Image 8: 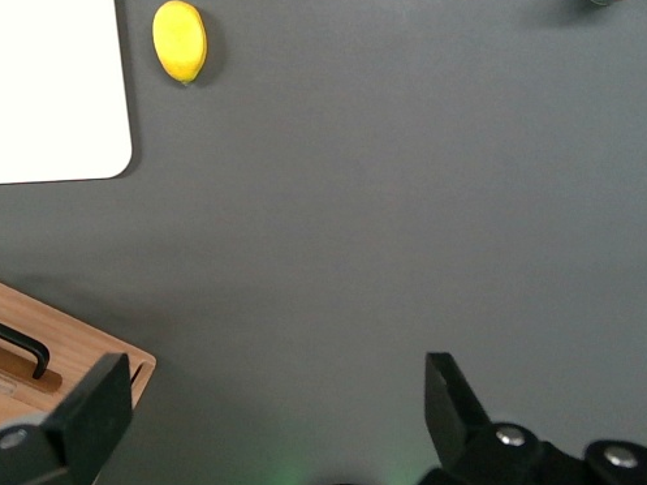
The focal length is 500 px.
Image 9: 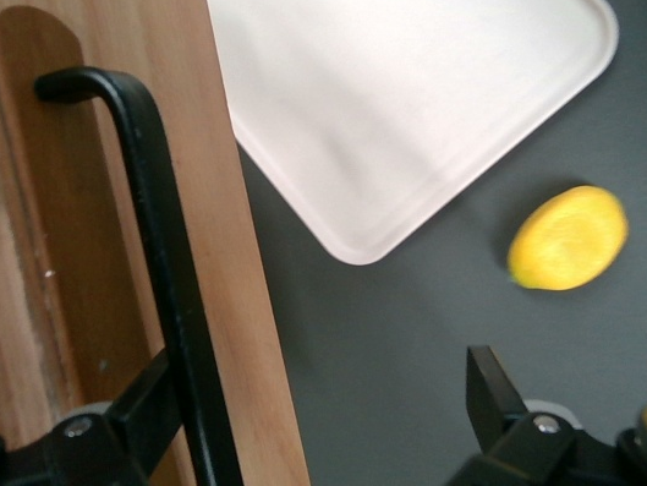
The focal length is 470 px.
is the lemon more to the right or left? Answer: right
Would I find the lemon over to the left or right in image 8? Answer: left
